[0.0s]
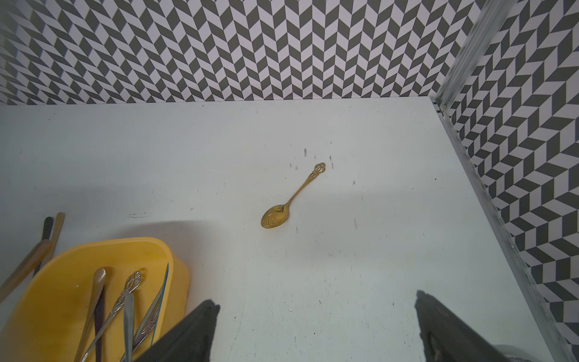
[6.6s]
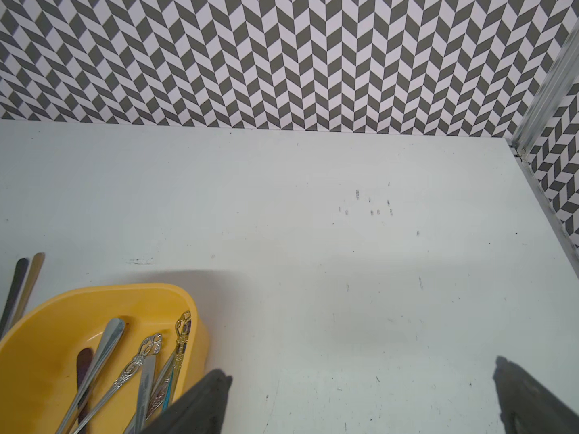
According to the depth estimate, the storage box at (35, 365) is 310mm from the camera.
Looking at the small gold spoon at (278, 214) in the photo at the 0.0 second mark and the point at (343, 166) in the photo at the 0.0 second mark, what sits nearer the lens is the small gold spoon at (278, 214) in the photo at the 0.0 second mark.
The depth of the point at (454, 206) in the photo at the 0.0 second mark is 361mm.
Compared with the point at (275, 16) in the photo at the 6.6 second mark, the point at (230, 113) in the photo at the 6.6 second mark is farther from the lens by 136mm.
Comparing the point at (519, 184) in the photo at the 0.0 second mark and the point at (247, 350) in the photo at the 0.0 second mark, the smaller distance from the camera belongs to the point at (247, 350) in the photo at the 0.0 second mark.
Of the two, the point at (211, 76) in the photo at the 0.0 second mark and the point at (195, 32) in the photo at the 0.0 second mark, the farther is the point at (211, 76) in the photo at the 0.0 second mark.
